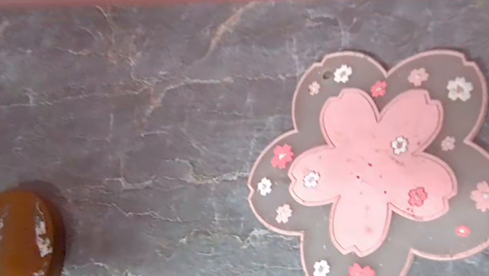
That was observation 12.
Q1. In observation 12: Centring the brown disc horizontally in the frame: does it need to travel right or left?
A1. right

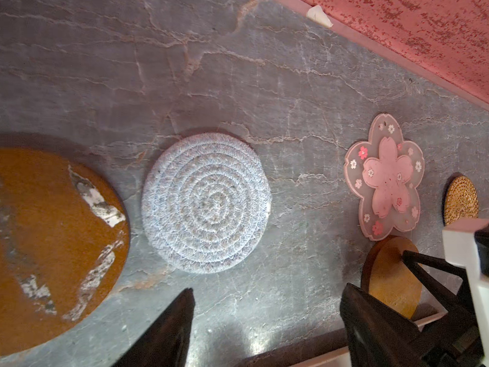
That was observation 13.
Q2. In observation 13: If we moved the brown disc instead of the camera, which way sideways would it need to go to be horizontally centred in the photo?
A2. left

